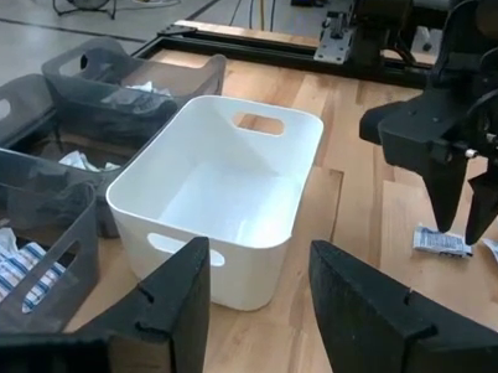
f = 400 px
how far forward must the claw go to be level with the tray located at (x=224, y=201)
No need to be exact. Say it as you would aloud.
Twenty-eight centimetres
Am I to the right of the tray located at (x=224, y=201), meaning I should slide left?
Yes
